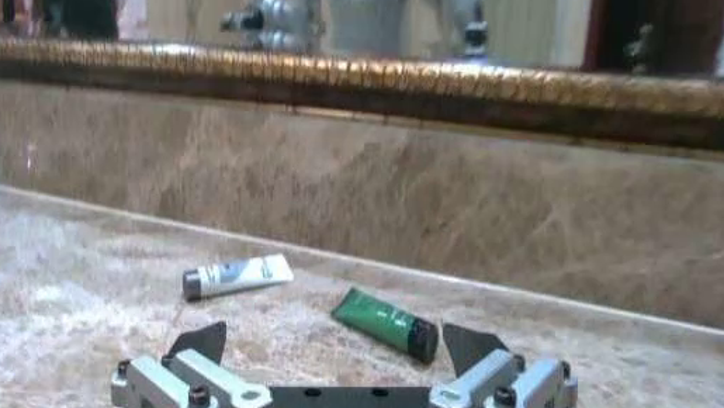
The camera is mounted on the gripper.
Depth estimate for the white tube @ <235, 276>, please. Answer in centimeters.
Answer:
45.0
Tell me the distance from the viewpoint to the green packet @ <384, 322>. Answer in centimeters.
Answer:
38.7
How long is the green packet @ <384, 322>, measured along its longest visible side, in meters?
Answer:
0.090
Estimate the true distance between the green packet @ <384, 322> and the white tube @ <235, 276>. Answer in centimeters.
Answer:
15.3
